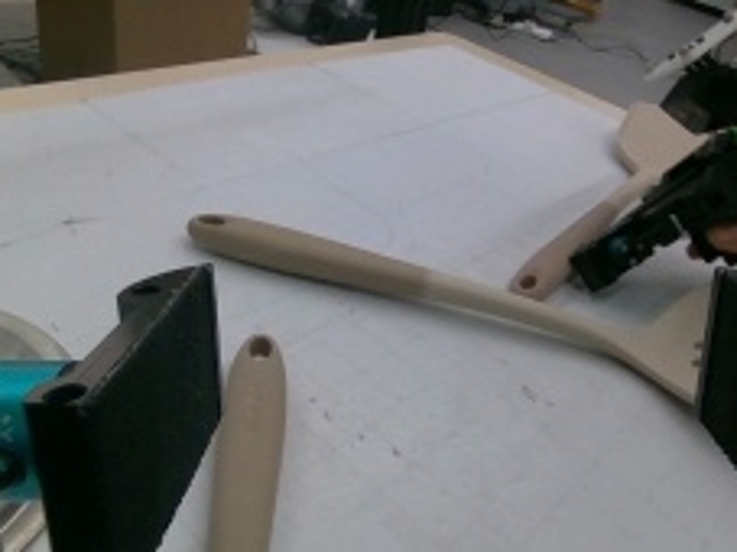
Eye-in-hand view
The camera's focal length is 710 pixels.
### In three-dimensional space, how far apart are the spot at pixel (157, 368) and the spot at pixel (118, 397)?
1.0cm

### From the camera, how far is the spot at pixel (374, 202)?
42.5cm

### Looking at this photo, what's the depth of the spot at pixel (400, 465)?
26.4cm

### I'm trying to tell which is farther from the camera, the spot at pixel (89, 43) or the spot at pixel (475, 189).
the spot at pixel (89, 43)

### Please report the distance between the lens and the spot at pixel (157, 368).
8.3cm

### how far away is the spot at pixel (475, 189) from the spot at pixel (400, 465)
24.5cm

### Say how far the spot at pixel (374, 202) is from the spot at pixel (89, 43).
161.3cm

